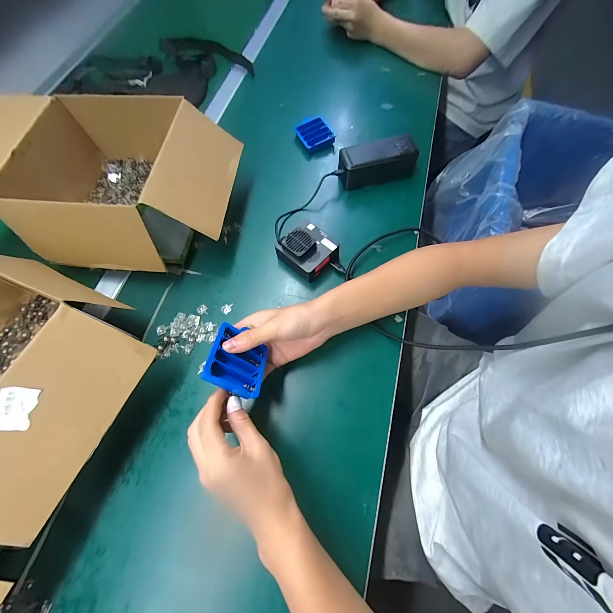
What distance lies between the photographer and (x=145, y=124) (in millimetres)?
476

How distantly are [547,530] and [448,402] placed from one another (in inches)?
10.22

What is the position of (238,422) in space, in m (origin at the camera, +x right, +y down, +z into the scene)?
(-0.069, 0.118, 0.283)

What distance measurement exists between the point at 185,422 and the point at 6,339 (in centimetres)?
31.4

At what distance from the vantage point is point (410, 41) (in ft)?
2.028

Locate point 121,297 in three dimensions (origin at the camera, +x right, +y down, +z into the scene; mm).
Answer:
(-304, -15, 457)

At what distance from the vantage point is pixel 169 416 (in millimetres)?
370

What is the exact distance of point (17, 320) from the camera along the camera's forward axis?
1.407 ft

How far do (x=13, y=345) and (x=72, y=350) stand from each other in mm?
228

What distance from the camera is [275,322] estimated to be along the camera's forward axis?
12.45 inches

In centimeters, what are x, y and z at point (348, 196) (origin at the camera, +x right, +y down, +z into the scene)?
(7.8, -20.2, 51.0)

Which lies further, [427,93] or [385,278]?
[427,93]

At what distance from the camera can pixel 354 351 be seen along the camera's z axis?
1.286 feet

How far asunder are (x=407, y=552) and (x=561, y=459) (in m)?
0.283

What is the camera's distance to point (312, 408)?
364 mm

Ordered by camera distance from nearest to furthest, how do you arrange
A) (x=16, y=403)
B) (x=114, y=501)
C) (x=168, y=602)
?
(x=16, y=403), (x=168, y=602), (x=114, y=501)

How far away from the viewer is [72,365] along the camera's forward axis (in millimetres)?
292

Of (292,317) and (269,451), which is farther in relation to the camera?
(292,317)

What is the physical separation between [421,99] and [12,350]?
892 millimetres

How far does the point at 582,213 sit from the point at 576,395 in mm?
186

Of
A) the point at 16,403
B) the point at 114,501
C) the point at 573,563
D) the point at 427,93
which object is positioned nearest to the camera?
the point at 573,563

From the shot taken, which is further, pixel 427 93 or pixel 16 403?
pixel 427 93

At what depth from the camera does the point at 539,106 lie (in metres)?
0.530
